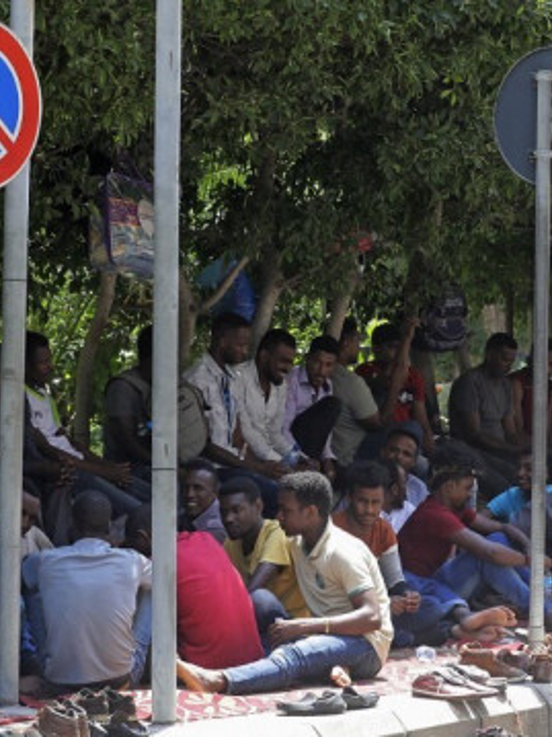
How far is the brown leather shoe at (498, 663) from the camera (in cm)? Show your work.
Edge pixels: (458, 656), (529, 675)
Physical span across the view ≈ 31.6 cm
Span in pixels = √((529 − 458)² + (675 − 656)²) = 73 px
Focal length ≈ 1890 px
Depth = focal length × physical span / span in pixels = 1890 × 31.6 / 73 = 818.1 cm
